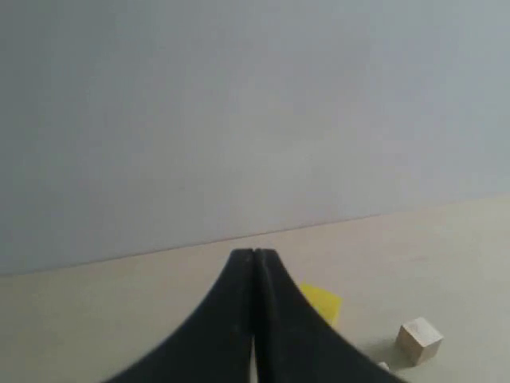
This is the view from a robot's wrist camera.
- Checking: how far is the yellow cube at pixel (323, 303) from my camera right now? In meters, please.
= 0.539
- Any idea how wide the smallest pale cube at pixel (420, 341) is? In meters, please.
= 0.057
- For this image, determine the depth of the smallest pale cube at pixel (420, 341). In meters, please.
= 0.525
